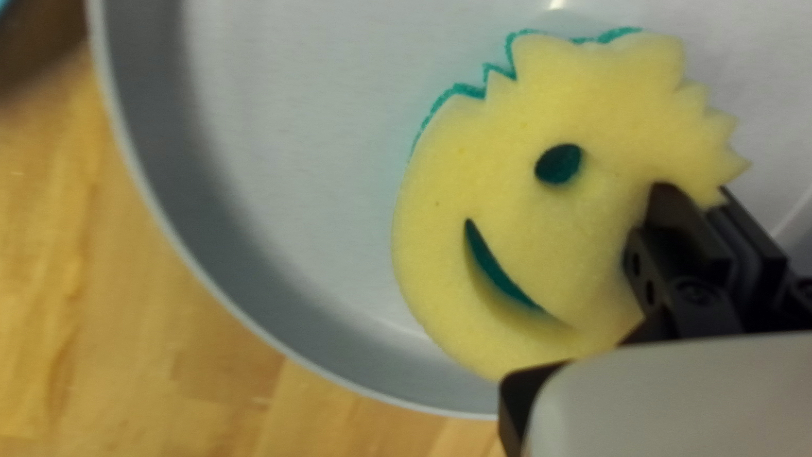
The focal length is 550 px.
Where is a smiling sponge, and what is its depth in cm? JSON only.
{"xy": [506, 257], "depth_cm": 14.9}
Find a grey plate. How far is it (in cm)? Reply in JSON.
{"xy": [279, 60], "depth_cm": 15.8}
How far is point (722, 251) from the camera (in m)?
0.12
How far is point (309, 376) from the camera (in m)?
0.21
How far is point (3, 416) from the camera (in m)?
0.20
